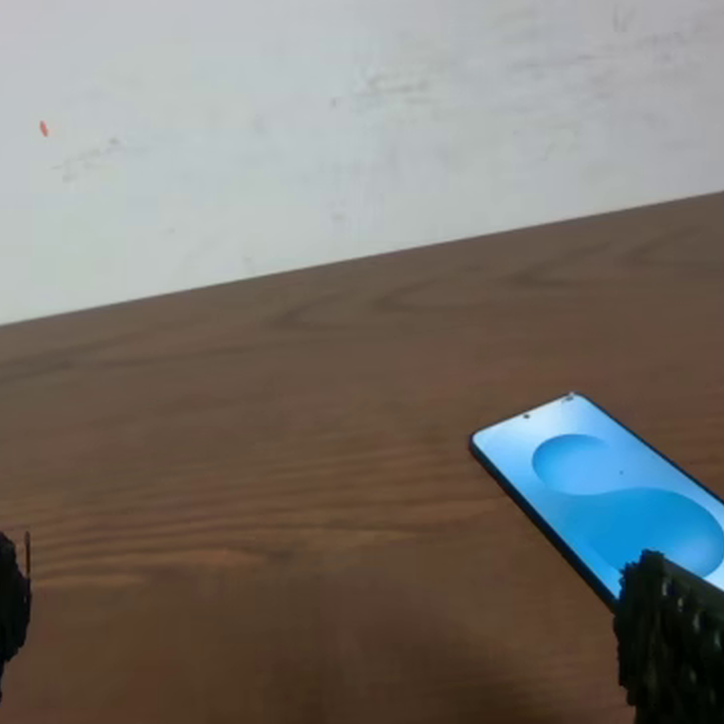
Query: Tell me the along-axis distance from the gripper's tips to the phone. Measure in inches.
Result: 6.8 in
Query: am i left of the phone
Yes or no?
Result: yes
